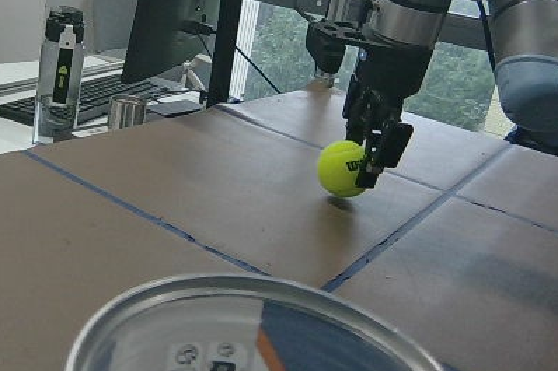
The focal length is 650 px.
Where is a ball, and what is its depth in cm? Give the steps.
Location: (339, 158)
Opposite edges: (340, 140), (340, 196)
Size in pixels = 196 - 140 = 56 px
True size ~ 6.7 cm
Depth = focal length * true size / size in pixels = 650 * 6.7 / 56 = 77.8 cm
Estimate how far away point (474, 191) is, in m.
0.898
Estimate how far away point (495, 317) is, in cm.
57.5
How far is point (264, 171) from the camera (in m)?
0.841
